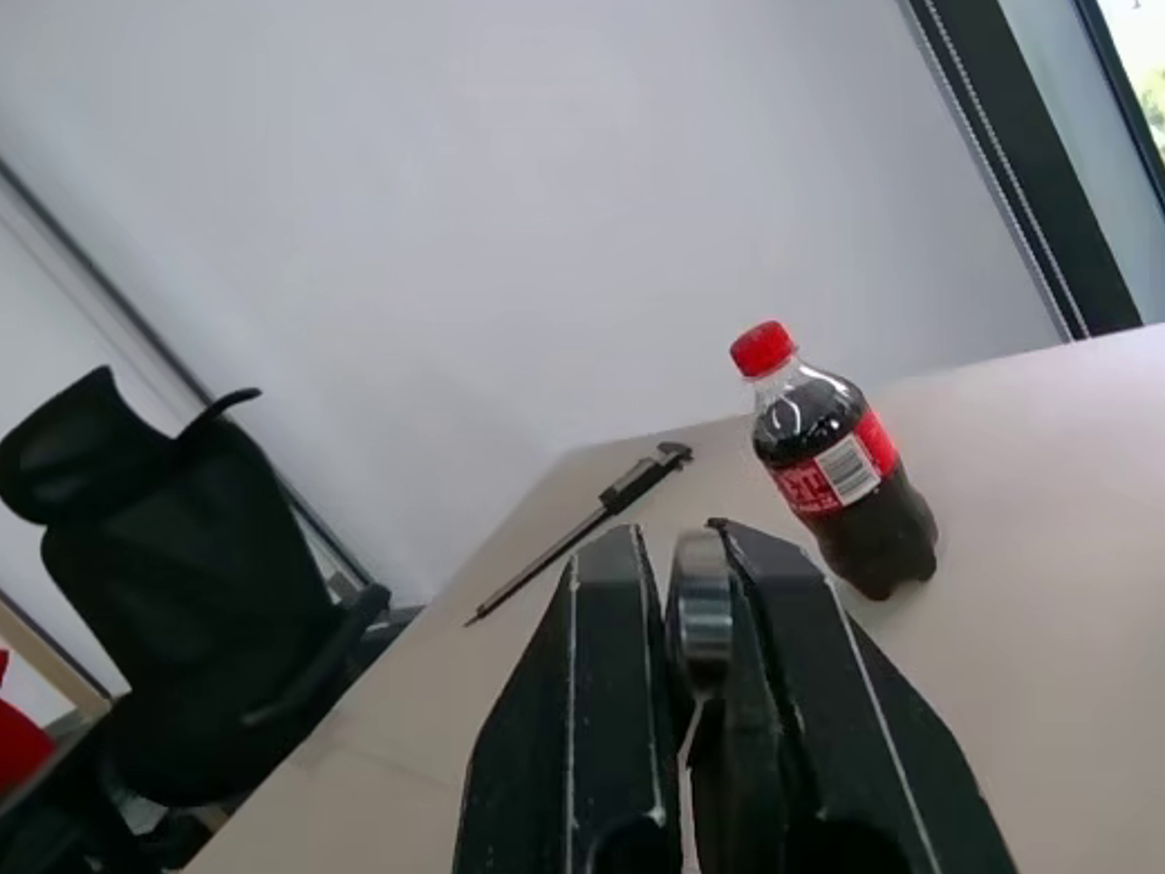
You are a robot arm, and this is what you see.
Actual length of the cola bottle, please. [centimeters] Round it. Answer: 15 centimetres
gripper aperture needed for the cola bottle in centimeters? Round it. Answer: 6 centimetres
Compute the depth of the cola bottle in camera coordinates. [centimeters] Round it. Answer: 41 centimetres
